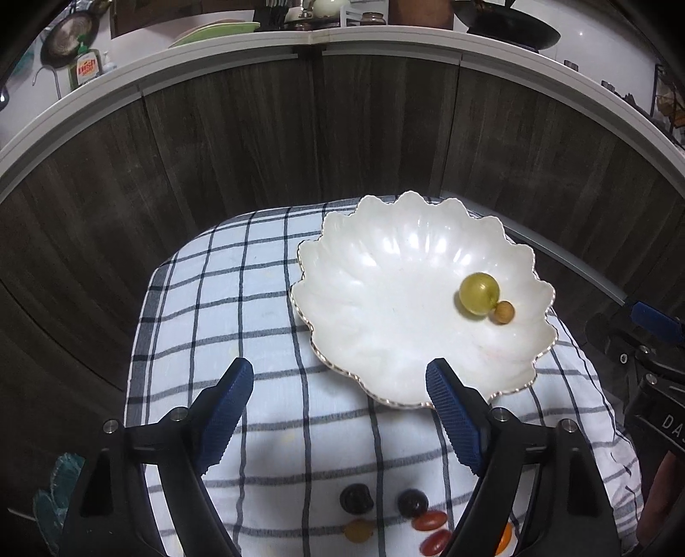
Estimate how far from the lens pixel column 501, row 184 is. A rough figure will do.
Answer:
About 46 cm.
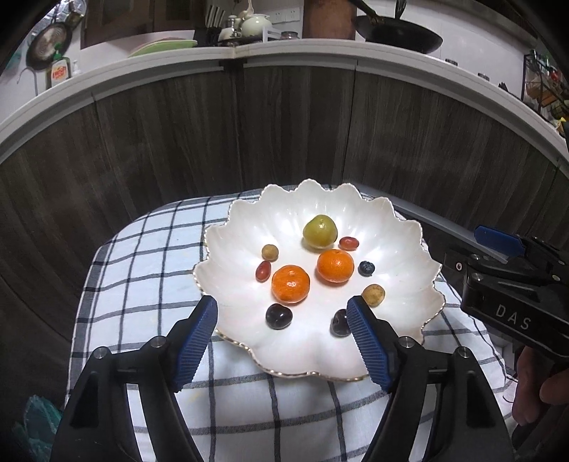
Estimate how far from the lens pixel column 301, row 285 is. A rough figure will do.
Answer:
About 24 cm.
